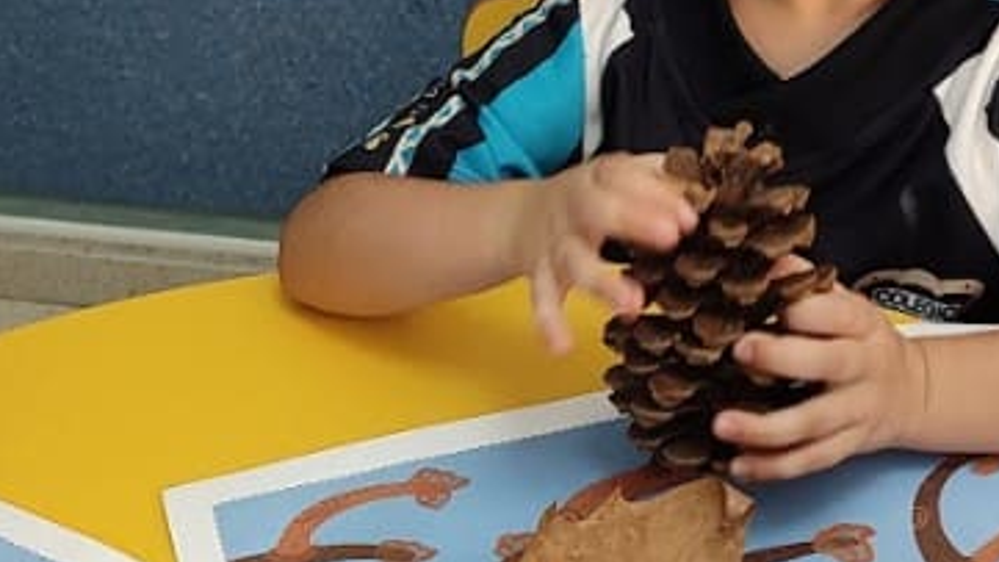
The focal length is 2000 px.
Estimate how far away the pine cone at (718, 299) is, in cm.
90.1
